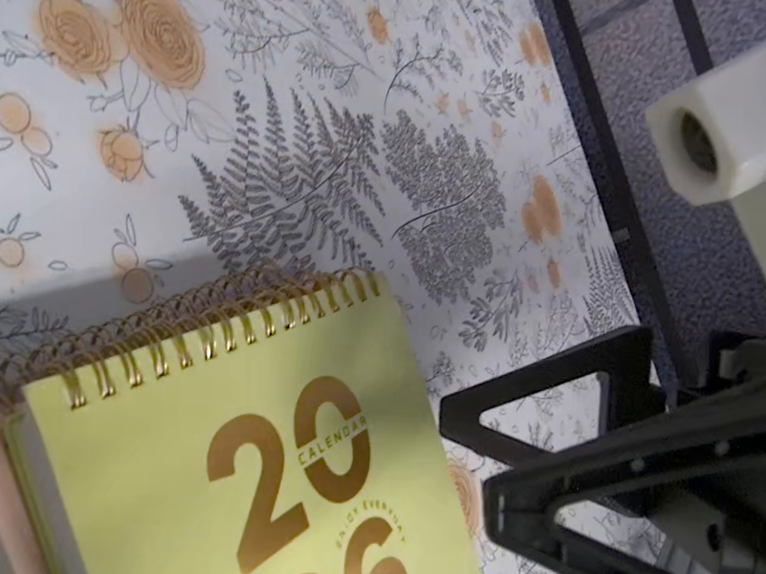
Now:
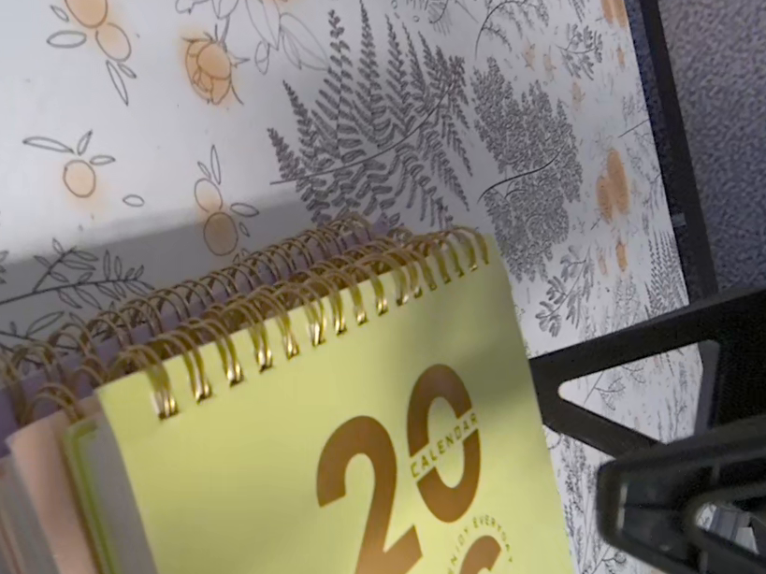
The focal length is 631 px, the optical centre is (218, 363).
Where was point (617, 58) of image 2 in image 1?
[541, 94]
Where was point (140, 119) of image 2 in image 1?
[62, 200]
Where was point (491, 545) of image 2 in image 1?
[382, 525]
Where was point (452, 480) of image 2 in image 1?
[340, 469]
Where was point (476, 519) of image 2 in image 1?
[366, 502]
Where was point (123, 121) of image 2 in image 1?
[47, 203]
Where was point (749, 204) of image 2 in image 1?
[684, 215]
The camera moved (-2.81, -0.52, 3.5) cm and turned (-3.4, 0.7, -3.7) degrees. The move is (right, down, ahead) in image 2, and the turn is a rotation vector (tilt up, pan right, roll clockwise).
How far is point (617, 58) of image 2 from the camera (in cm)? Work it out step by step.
Same point in image 1: (541, 94)
Lens distortion: small, but non-square pixels can throw off triangulation
Depth by eye ≈ 48.9 cm
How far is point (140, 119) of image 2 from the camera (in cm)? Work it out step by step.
Same point in image 1: (62, 200)
Lens distortion: small, but non-square pixels can throw off triangulation
Depth by eye ≈ 15.8 cm
